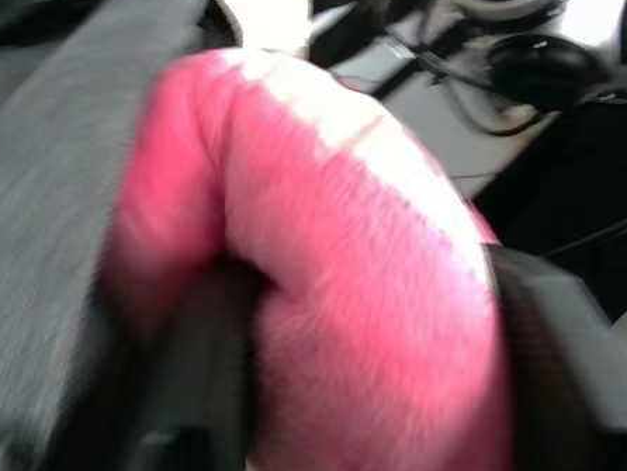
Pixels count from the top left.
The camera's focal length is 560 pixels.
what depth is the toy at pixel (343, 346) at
2.6 in
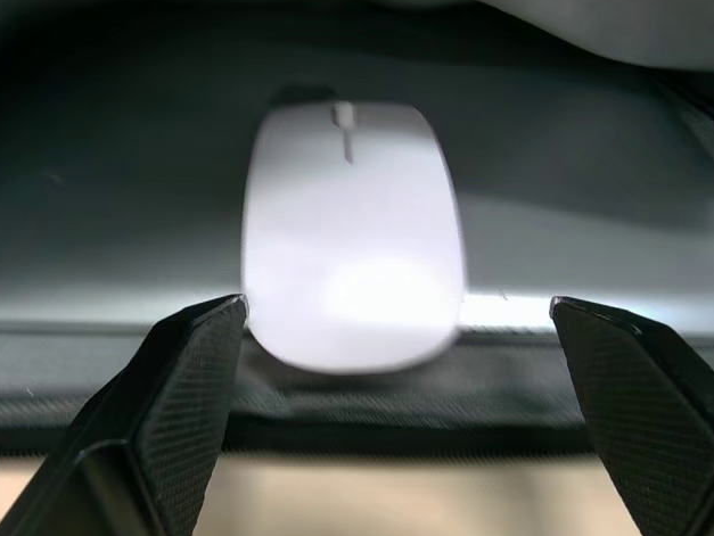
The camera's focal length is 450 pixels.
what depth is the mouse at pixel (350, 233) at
4.2 in
